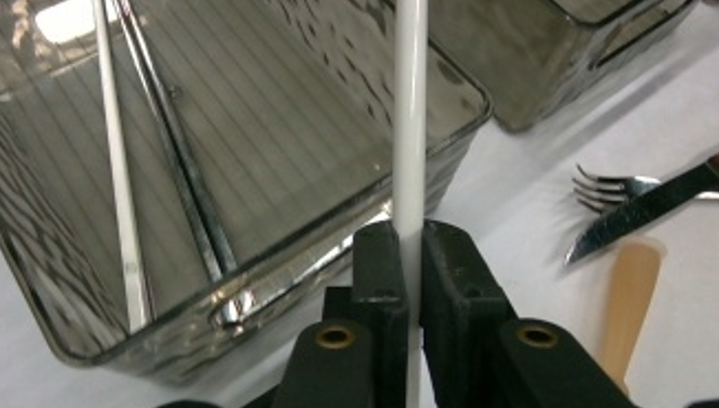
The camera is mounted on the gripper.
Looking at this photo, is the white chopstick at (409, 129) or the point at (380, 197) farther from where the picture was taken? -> point at (380, 197)
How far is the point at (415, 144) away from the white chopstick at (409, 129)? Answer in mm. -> 3
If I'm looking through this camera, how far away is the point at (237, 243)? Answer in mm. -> 219
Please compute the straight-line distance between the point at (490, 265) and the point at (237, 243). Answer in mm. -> 118
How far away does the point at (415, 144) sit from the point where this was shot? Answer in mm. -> 84
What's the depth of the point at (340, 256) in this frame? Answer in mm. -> 185
